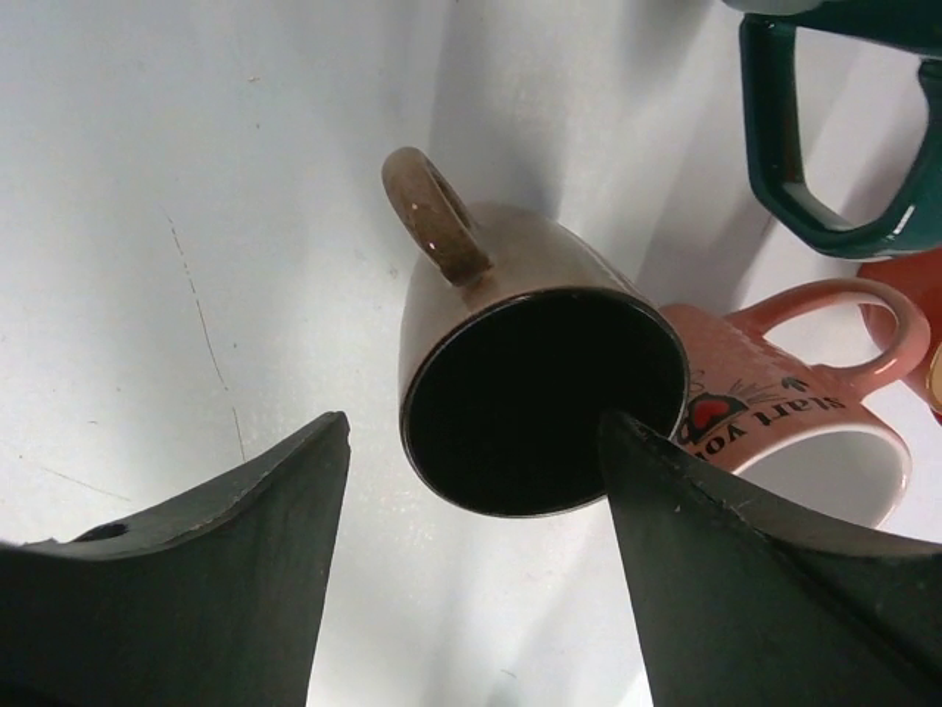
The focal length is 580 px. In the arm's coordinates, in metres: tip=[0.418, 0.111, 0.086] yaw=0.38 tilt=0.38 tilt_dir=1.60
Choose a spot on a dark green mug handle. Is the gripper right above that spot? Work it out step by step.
Dark green mug handle: at (795, 133)
Spot straight below the gripper: (472, 419)
Offset right in the image ≈ 0.080 m
Offset up in the image ≈ 0.067 m
Image right, in the arm's axes = (cos(yaw), sin(yaw)) = (cos(0.38), sin(0.38)) = (0.929, 0.371)
Image up, in the arm's axes = (-sin(yaw), cos(yaw)) = (-0.371, 0.929)
Move = offset right · image right + offset up · image up = 0.080 · (0.929, 0.371) + 0.067 · (-0.371, 0.929) = (0.049, 0.092) m
Goal = tip + move = (0.418, 0.111) + (0.049, 0.092) = (0.467, 0.203) m
Length of the move = √(0.049² + 0.092²) = 0.104 m
Lined up (within 0.02 m)? 0.104 ≥ 0.02, so no
